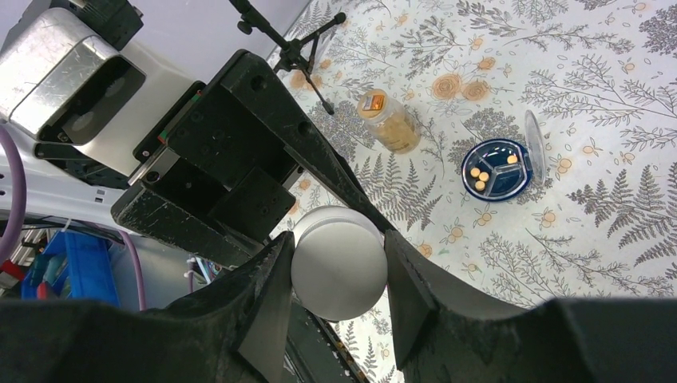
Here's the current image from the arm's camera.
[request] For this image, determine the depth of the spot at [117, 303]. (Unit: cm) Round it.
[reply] 72
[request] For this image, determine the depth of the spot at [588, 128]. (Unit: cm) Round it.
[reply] 36
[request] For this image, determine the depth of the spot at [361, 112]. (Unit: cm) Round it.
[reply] 40
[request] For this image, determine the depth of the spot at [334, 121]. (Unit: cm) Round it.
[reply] 55
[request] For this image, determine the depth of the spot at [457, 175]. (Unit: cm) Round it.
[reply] 42
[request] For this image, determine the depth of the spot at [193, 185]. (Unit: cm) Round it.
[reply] 19
